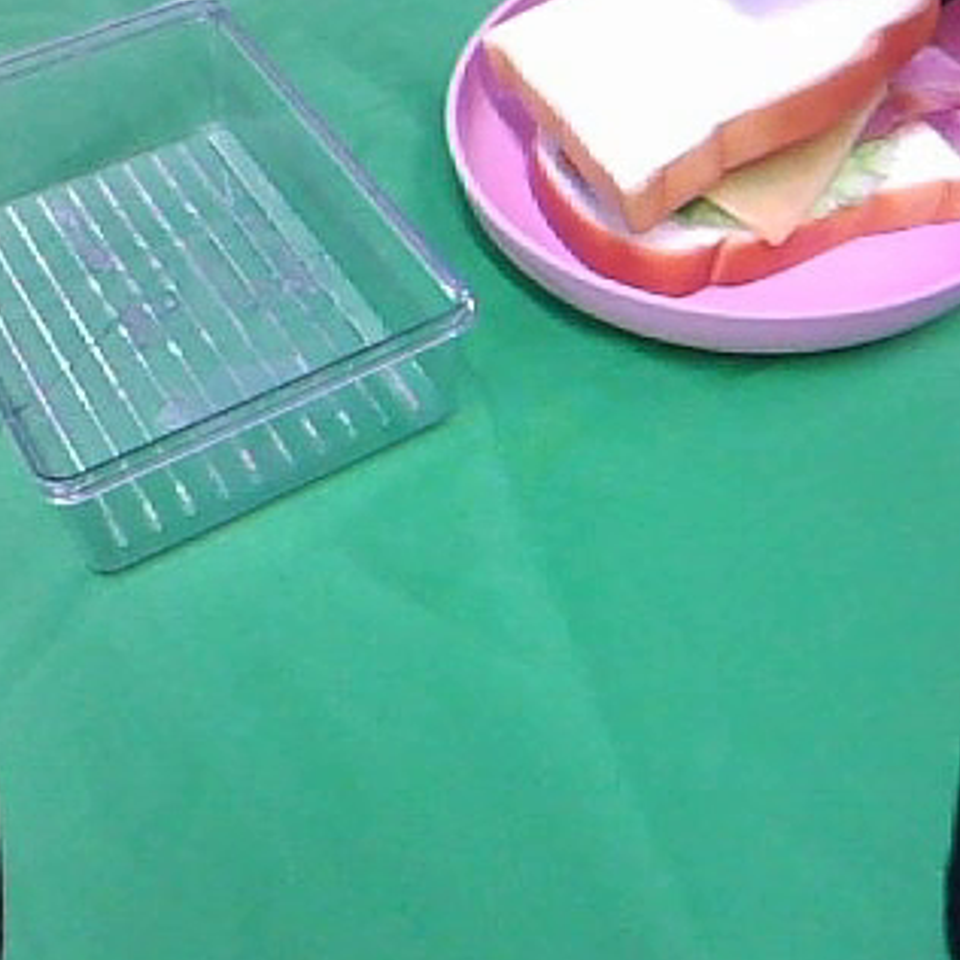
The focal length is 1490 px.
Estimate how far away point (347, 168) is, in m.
0.472
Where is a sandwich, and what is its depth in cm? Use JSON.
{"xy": [739, 95], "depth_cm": 47.7}
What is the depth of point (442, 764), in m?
0.393
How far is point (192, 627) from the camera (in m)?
0.422
